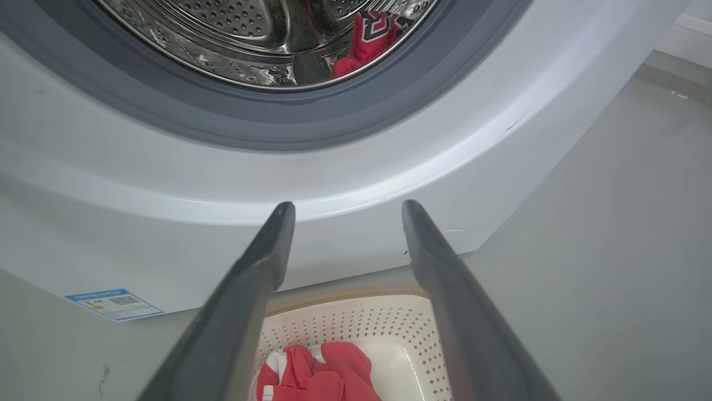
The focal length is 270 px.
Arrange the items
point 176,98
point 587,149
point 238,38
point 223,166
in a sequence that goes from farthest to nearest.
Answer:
point 587,149
point 238,38
point 223,166
point 176,98

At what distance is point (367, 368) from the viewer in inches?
15.49

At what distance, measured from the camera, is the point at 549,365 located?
1.384 ft

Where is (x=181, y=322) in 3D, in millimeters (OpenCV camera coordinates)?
(-272, 201, 427)

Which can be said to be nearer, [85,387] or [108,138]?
[108,138]

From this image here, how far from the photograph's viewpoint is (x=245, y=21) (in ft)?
1.618

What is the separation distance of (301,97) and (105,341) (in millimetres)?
478

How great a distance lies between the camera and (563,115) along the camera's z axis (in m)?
0.260

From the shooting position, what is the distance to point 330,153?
25.9cm

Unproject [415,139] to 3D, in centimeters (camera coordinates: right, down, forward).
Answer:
(6.1, -5.4, 27.1)

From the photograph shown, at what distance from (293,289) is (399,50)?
1.258 ft

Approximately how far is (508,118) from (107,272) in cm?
44.3

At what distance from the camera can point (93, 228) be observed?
0.232m

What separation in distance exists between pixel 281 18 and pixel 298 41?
1.97 inches

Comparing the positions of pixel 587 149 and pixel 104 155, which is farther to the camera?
pixel 587 149

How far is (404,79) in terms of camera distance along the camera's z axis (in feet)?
0.760

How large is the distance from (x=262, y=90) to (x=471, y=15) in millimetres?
196

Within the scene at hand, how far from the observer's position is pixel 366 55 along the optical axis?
30.9cm

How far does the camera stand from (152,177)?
231 millimetres

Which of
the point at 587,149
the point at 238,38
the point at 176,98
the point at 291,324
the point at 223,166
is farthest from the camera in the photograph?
the point at 587,149

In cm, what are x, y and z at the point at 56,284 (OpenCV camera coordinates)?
(-32.6, 9.8, 28.5)

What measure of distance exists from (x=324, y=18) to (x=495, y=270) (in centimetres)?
58.5

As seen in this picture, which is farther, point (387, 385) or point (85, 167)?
point (387, 385)
